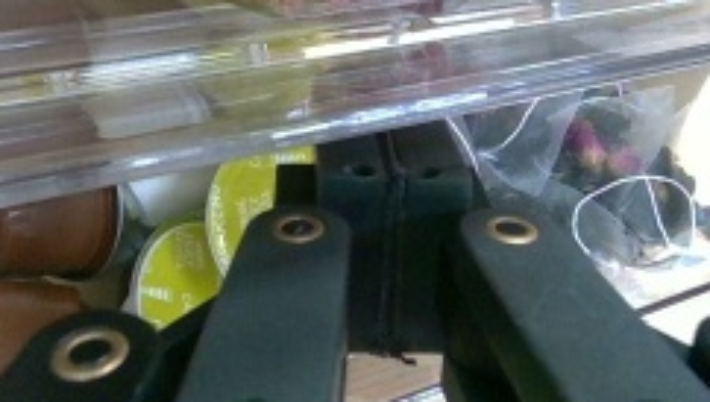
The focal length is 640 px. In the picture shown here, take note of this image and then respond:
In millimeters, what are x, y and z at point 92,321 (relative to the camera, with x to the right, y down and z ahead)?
(-26, 12, 64)

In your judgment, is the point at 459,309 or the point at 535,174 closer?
the point at 459,309

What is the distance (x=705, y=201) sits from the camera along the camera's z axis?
0.743 ft

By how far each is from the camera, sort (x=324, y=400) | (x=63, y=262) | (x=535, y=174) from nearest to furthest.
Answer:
(x=324, y=400)
(x=63, y=262)
(x=535, y=174)

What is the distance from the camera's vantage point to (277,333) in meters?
0.06

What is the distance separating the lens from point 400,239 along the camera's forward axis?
8.7cm

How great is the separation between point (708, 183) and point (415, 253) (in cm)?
18.3

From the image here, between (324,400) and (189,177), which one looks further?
(189,177)

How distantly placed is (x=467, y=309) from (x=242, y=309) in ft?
0.09

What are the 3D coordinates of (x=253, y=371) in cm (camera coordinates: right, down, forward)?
(-0.9, 1.5, 5.7)

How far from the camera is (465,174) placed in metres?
0.09

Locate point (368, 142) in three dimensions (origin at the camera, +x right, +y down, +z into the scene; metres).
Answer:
(0.002, -0.009, 0.094)

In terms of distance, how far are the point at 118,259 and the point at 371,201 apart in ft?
0.36

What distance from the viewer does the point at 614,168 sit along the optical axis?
22.1 centimetres

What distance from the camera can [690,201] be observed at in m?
0.22

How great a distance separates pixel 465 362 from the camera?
8.2 cm

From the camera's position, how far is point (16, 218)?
0.494 feet

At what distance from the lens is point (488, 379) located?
0.08 m

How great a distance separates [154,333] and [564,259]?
4.5cm

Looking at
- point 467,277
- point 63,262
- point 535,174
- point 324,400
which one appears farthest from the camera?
point 535,174

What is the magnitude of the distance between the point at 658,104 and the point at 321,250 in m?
0.19

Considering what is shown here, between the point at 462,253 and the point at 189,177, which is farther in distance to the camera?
the point at 189,177
